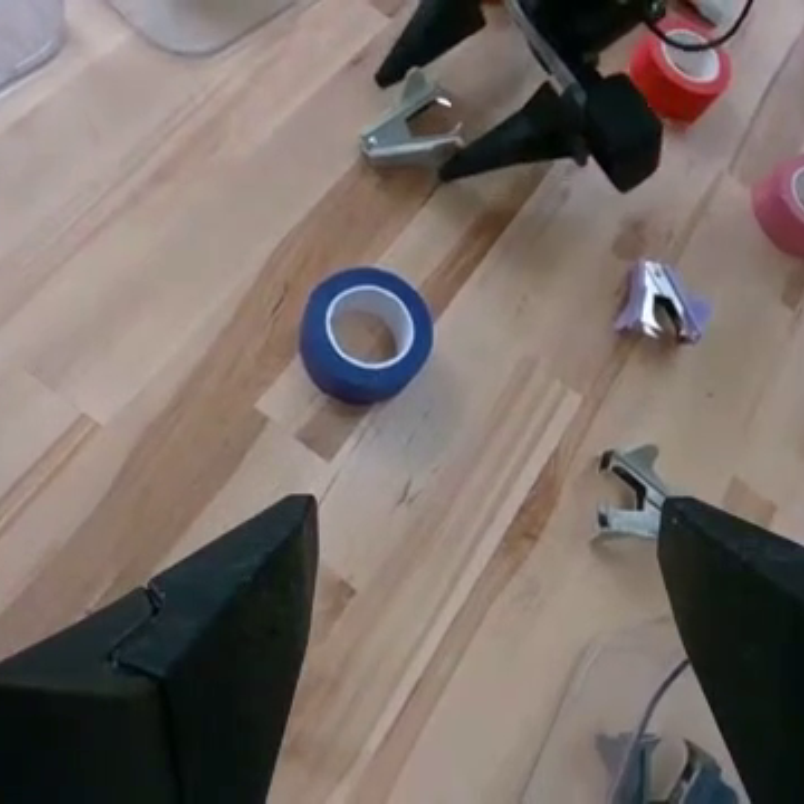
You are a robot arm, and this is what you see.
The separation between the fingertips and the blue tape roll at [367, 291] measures 24.9 centimetres.
